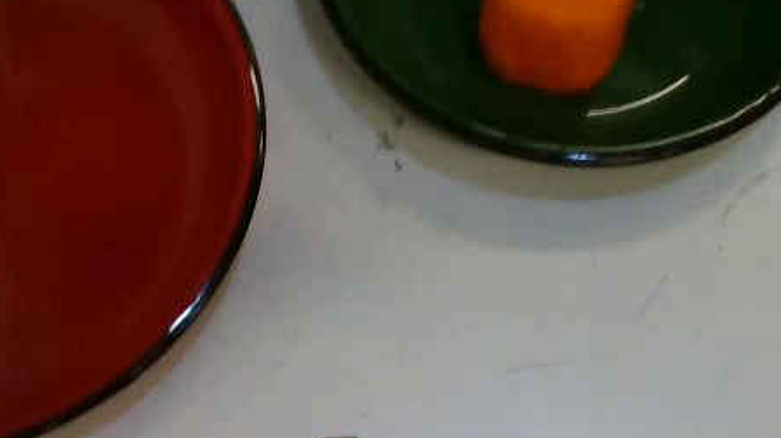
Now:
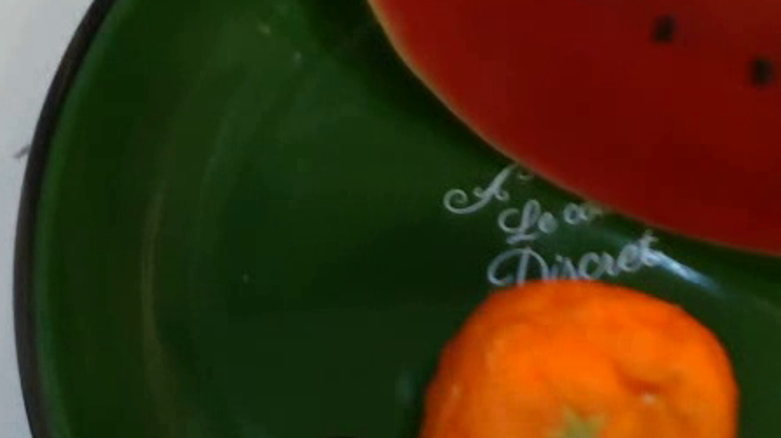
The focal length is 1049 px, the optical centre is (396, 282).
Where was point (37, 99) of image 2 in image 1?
out of view
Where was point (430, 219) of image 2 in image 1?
out of view
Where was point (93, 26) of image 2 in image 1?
out of view
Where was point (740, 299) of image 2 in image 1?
out of view
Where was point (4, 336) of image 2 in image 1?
out of view
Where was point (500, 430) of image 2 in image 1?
out of view
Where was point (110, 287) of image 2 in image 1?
out of view
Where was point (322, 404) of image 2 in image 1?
out of view
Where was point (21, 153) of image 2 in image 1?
out of view
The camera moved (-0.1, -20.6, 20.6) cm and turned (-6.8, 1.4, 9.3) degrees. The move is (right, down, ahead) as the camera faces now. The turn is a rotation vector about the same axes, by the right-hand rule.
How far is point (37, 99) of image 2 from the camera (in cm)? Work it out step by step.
Match in image 1: out of view, so can't triangulate
Depth ≈ 25.2 cm
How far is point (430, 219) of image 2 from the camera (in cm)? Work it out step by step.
Match in image 1: out of view, so can't triangulate
Depth ≈ 24.3 cm
